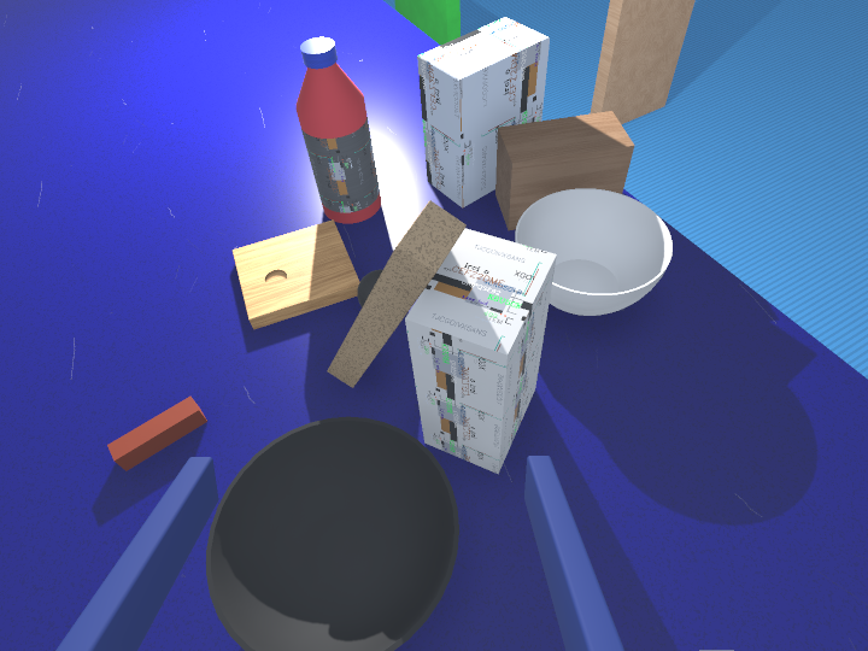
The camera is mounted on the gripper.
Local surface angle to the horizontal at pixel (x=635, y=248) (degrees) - 60 degrees
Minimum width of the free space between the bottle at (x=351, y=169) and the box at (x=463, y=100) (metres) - 0.06 meters
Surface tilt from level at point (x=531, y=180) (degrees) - 90 degrees
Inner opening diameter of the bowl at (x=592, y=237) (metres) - 0.12 meters
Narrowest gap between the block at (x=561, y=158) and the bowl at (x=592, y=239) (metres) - 0.03 meters
